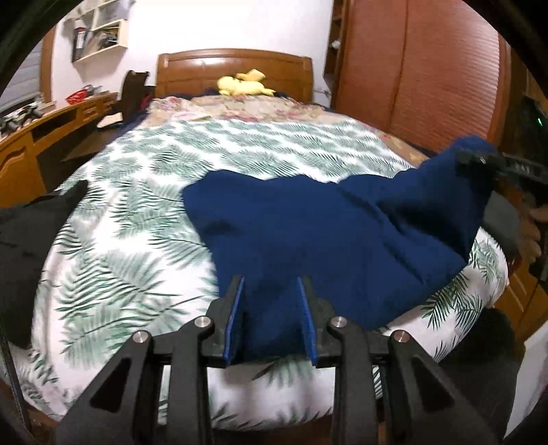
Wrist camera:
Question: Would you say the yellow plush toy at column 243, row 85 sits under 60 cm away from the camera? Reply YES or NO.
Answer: NO

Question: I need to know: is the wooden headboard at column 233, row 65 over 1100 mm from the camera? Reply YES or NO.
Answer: YES

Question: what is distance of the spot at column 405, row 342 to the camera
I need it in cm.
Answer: Maybe 6.0 cm.

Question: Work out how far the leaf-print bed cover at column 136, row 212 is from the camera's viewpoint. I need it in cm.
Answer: I'd say 30.2 cm.

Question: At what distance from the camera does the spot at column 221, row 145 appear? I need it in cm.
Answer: Roughly 59.7 cm.

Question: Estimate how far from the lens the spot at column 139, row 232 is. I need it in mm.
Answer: Close to 268 mm.

